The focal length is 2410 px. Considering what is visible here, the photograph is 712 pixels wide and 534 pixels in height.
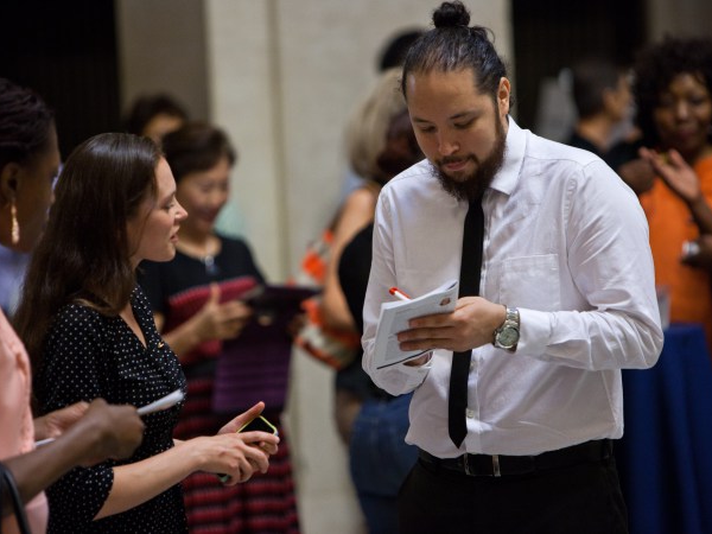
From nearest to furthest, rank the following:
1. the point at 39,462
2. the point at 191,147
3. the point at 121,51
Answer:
the point at 39,462 < the point at 191,147 < the point at 121,51

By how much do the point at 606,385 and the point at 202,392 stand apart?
12.2 feet

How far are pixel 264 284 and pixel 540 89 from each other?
8.45 meters

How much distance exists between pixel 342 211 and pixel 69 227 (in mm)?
3826

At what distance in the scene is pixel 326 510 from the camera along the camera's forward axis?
12.9 metres

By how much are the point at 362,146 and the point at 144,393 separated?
11.2 feet

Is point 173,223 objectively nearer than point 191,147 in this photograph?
Yes

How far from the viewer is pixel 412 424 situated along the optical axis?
6.00 metres

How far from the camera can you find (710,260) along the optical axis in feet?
28.6

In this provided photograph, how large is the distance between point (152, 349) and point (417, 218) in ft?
2.57

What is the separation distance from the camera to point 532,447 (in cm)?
563

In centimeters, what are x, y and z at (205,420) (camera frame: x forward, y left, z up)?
(911, 57, -58)

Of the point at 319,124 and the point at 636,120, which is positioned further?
the point at 319,124

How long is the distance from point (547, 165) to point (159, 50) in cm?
945

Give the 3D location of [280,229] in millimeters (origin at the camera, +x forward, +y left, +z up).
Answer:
(13172, 413, 205)

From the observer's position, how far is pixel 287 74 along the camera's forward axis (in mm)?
12906

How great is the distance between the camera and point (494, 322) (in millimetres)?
5285

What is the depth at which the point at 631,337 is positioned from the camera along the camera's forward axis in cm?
541

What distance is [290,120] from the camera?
508 inches

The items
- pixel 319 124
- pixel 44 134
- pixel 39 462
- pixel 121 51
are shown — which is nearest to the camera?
pixel 39 462

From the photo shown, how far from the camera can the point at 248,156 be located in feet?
42.8

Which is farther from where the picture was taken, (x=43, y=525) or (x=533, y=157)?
(x=533, y=157)

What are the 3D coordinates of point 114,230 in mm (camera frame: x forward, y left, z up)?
(5465, 549, 82)
